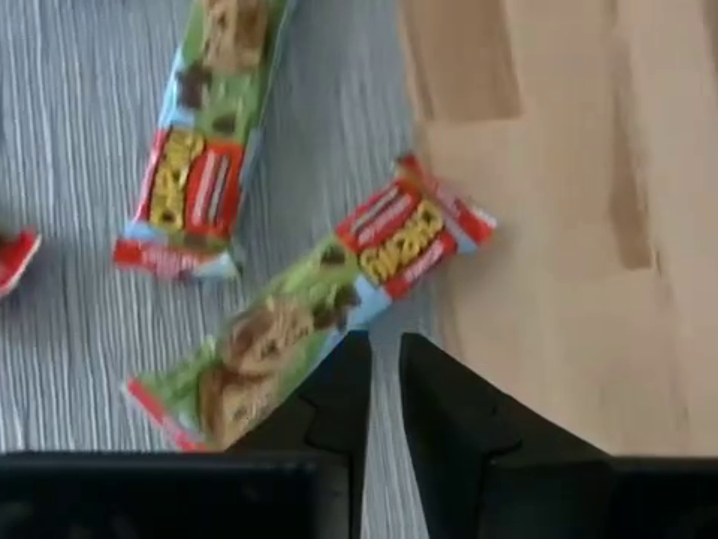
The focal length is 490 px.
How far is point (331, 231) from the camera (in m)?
0.17
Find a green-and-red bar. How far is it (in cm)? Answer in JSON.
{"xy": [313, 306], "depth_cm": 15.2}
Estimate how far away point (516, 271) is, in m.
0.18
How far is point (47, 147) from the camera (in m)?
0.16
